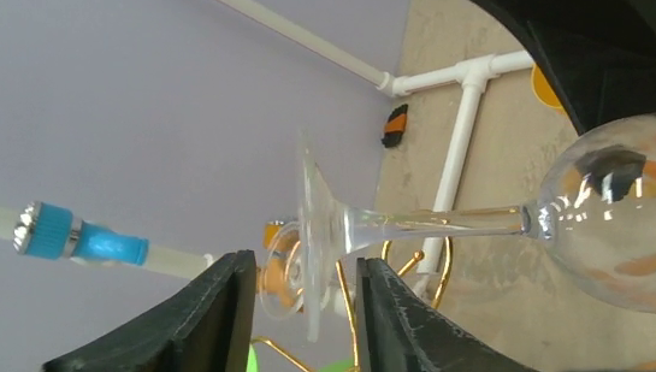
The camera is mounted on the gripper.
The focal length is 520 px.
estimated 3D distance, the spot at pixel (x=626, y=64) to the spot at pixel (x=600, y=201): 7.8 centimeters
nearer of the spot at pixel (x=626, y=64) and the spot at pixel (x=600, y=201): The spot at pixel (x=600, y=201)
depth reading for the spot at pixel (x=542, y=57): 20.3 centimeters
